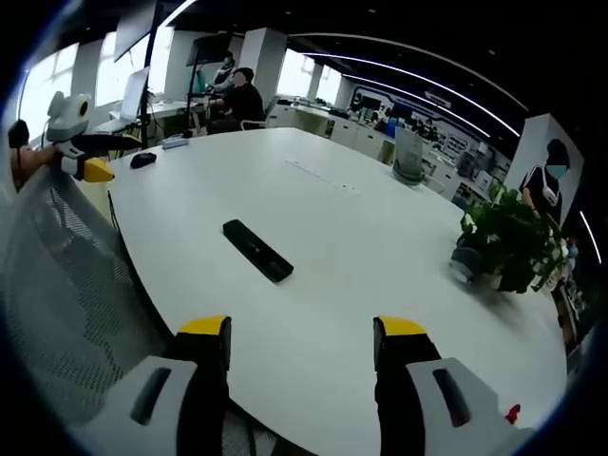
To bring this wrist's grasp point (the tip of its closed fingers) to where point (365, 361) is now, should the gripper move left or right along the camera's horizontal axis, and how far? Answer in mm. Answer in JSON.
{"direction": "right", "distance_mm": 74}

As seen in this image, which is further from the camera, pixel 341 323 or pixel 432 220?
pixel 432 220

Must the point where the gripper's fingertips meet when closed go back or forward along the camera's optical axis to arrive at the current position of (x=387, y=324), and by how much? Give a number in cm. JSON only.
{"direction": "back", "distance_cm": 3.5}

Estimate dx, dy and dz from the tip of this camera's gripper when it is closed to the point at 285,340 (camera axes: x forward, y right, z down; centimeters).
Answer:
(10.2, -3.3, 9.1)

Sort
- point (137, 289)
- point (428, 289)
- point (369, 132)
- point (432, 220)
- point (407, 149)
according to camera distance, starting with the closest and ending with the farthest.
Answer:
point (137, 289) → point (428, 289) → point (432, 220) → point (407, 149) → point (369, 132)

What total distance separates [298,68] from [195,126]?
394.0 cm

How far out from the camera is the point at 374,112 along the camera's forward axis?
452.6cm

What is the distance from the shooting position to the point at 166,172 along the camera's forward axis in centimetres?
49.7

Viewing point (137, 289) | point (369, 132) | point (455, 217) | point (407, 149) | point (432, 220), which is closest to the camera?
point (137, 289)

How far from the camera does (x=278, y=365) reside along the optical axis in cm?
20.0

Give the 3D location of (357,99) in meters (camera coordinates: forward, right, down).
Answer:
(4.919, 1.645, -3.838)

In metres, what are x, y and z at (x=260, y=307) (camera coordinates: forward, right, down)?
(0.261, -0.059, 0.112)

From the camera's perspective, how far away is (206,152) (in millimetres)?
664

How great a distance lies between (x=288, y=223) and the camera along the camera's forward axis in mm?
423

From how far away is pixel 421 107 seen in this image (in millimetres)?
3956

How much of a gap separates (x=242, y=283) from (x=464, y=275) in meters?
0.514

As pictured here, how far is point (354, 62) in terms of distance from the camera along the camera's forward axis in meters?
4.055

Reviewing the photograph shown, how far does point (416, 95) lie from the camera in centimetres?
389.8

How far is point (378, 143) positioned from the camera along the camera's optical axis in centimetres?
241.4

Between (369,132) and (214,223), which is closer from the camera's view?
(214,223)

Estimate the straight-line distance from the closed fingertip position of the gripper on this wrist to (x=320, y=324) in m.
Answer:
0.154

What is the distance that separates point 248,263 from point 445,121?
5778 millimetres

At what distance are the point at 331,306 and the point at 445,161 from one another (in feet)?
9.642

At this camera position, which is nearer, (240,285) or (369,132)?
(240,285)

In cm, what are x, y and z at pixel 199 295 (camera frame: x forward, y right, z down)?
(24.8, -14.7, 9.8)

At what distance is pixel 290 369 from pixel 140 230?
14.44 inches

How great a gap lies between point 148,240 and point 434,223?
818mm
